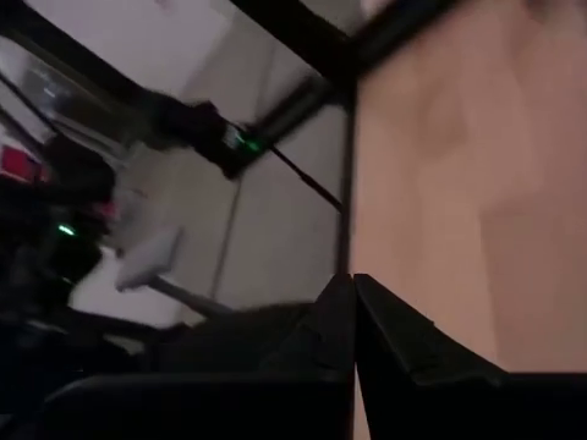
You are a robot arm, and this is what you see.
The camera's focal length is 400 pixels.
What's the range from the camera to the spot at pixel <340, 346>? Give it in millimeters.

64 millimeters

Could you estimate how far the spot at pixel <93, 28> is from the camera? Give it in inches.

130.8 inches

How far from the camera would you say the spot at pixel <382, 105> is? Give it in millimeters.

400 millimeters

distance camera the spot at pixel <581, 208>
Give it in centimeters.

20.0 centimeters

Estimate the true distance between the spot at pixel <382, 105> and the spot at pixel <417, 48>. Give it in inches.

2.6 inches

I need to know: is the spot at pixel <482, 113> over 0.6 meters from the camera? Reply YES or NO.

NO

